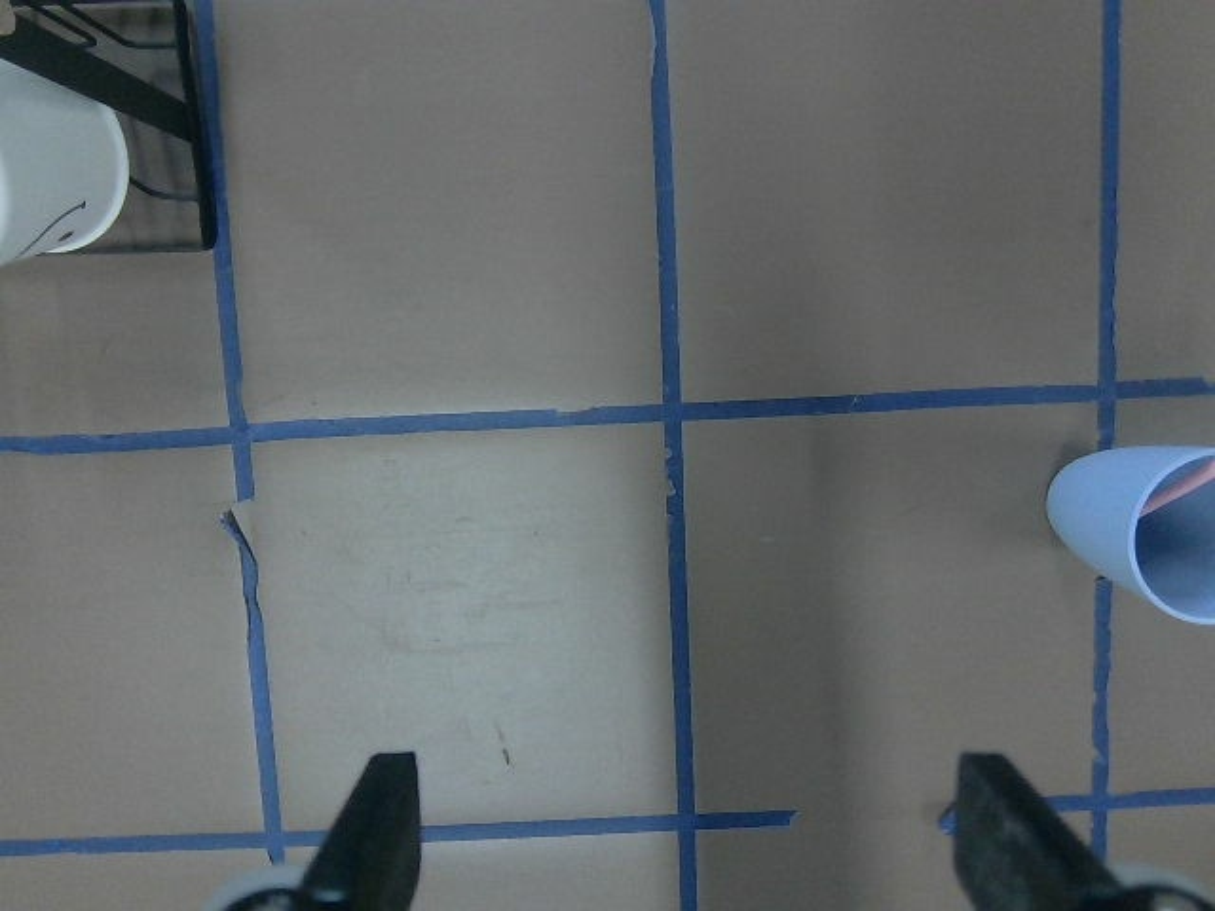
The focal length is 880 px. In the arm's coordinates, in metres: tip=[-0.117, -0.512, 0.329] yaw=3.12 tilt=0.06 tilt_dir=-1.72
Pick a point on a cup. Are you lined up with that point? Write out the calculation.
Cup: at (1158, 555)
Going straight down, the gripper lands at: (635, 529)
Gap right in the picture: about 0.278 m
Gap up in the picture: about -0.015 m
Picture right, in the arm's axes = (cos(yaw), sin(yaw)) = (cos(3.12), sin(3.12)) = (-1.000, 0.022)
Picture up, in the arm's axes = (-sin(yaw), cos(yaw)) = (-0.022, -1.000)
Move = gap right * picture right + gap up * picture up = 0.278 * (-1.000, 0.022) + (-0.015) * (-0.022, -1.000) = (-0.278, 0.021) m
Target = tip + move = (-0.117, -0.512) + (-0.278, 0.021) = (-0.395, -0.491) m
Length of the move = sqrt((-0.278)^2 + 0.021^2) = 0.279 m
Lined up (within 0.02 m)? 0.279 >= 0.02, so no
